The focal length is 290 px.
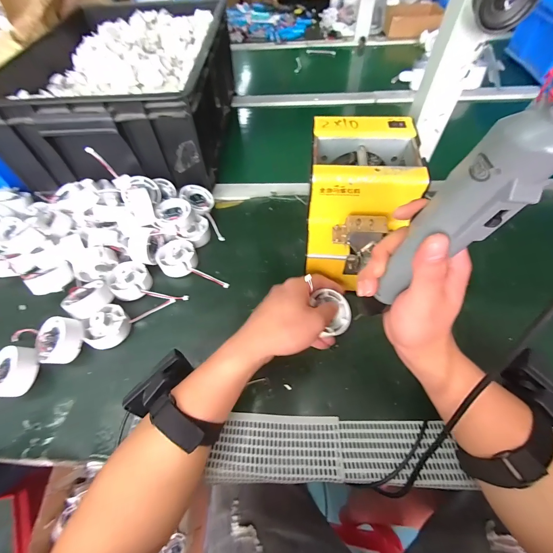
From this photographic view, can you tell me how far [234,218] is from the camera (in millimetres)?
488

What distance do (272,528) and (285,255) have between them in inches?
15.68

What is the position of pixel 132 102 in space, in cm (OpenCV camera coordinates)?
(-19.7, -23.7, 39.0)

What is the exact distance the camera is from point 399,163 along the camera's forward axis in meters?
0.380

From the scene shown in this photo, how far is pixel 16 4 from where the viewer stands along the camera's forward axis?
1.943ft

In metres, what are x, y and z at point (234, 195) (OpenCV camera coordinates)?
(-0.075, -0.146, 0.519)

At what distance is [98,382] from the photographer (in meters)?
0.343

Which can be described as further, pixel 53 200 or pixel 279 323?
pixel 53 200

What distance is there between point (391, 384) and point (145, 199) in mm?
410

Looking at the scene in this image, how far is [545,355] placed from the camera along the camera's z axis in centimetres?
47.4

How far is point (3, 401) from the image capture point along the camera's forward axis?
1.062 ft

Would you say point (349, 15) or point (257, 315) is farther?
point (349, 15)

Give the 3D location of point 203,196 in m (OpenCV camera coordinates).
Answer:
(-0.124, -0.136, 0.487)

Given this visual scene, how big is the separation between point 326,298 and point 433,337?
13.4 cm

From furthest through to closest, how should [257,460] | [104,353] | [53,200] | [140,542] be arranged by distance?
[53,200], [104,353], [257,460], [140,542]

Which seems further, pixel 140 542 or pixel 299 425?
pixel 299 425

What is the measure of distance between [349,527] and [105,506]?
0.761 metres

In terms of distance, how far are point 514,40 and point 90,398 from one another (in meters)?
1.226

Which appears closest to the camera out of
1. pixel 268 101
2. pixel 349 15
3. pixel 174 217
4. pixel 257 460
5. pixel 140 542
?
pixel 140 542

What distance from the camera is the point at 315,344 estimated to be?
0.352 metres

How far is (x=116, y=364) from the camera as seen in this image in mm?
356

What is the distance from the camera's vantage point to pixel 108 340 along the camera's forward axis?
35.5 cm

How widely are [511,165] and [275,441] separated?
298 millimetres
